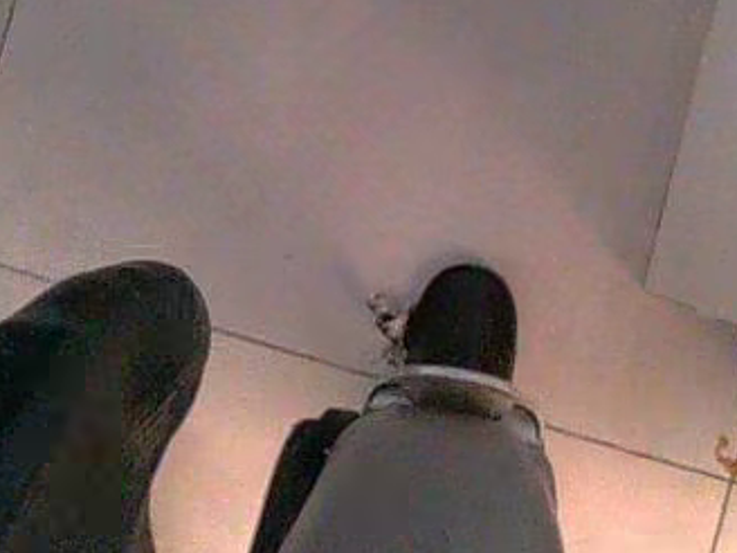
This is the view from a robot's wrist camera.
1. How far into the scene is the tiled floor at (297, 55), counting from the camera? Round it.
24in
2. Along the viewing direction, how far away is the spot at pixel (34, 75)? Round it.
26in
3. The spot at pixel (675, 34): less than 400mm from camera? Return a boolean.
False
